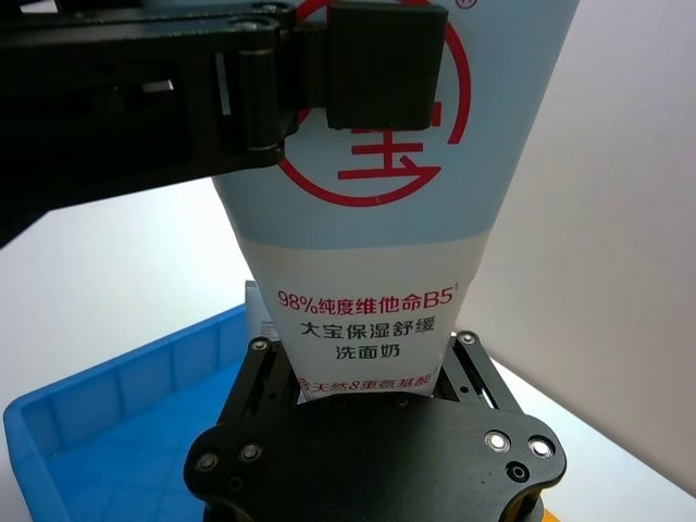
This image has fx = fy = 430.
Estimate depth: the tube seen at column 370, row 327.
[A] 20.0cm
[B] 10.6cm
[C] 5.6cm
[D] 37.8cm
[B]
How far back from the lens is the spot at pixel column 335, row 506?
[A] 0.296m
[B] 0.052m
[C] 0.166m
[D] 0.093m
[D]
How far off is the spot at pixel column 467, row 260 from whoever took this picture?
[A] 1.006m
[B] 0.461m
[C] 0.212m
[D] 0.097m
[D]
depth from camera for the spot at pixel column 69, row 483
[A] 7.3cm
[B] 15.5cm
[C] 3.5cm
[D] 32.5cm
[D]
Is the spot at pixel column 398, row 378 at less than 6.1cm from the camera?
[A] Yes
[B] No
[B]
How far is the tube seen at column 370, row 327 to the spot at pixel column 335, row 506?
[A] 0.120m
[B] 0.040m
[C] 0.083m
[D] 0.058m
[B]
